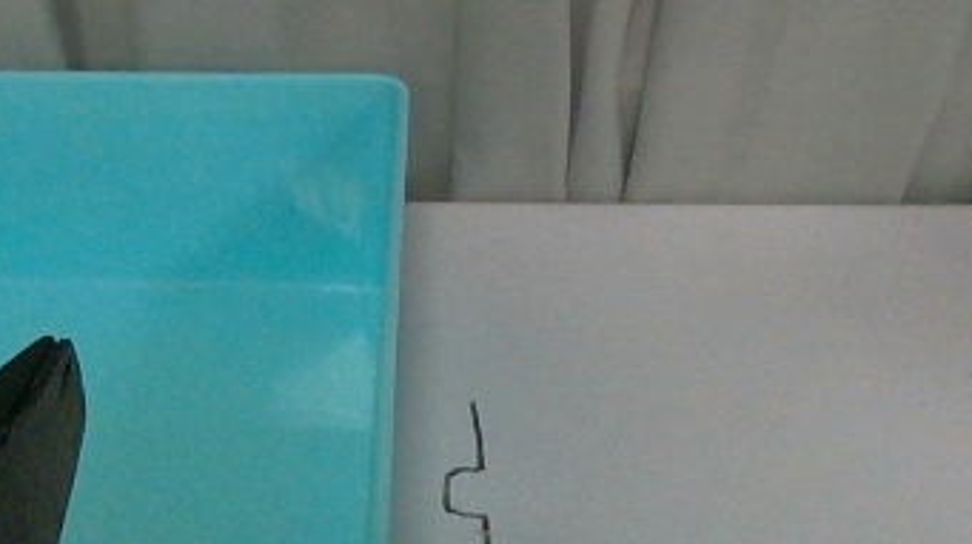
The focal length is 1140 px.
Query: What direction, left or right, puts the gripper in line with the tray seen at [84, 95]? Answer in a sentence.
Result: With respect to the fingers, the tray seen at [84, 95] is located on the left.
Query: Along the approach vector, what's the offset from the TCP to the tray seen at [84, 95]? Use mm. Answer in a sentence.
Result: Depth-wise, along the approach, the tray seen at [84, 95] lies in front of the fingers by 316 millimeters.
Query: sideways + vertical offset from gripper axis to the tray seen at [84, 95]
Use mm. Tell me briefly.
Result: It's 142 millimeters to the left and 152 millimeters down.
